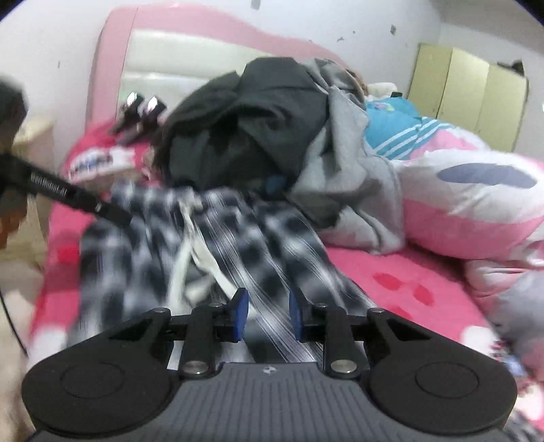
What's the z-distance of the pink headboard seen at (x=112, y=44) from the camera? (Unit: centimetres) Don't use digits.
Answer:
Fifty-nine centimetres
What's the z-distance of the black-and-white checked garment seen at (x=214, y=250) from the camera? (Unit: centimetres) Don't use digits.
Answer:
Twenty-nine centimetres
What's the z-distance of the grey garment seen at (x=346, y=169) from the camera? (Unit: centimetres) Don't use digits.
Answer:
Thirty-three centimetres
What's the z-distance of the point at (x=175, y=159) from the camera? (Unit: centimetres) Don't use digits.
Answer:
Thirty-eight centimetres
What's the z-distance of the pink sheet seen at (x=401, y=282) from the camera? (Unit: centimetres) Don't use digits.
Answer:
Thirty-six centimetres
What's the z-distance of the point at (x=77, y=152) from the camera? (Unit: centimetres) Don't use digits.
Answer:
Fifty-three centimetres
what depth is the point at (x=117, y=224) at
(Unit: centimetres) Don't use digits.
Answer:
Twenty centimetres
